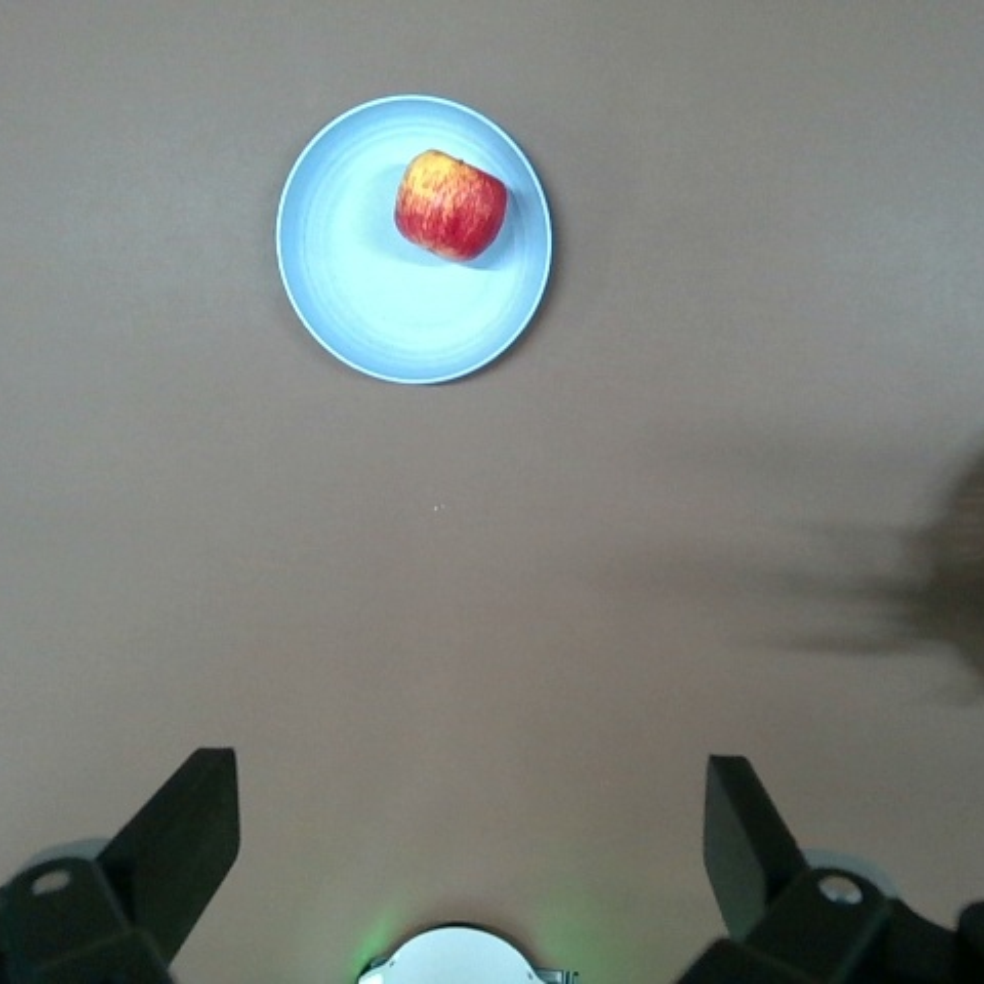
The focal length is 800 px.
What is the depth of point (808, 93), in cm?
56.1
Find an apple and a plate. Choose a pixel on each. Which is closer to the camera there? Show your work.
Apple: at (449, 206), depth ≈ 51.8 cm
Plate: at (408, 316), depth ≈ 59.7 cm
Depths: 51.8 < 59.7
Closer: apple
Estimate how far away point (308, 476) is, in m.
0.63
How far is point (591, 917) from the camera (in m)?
0.71
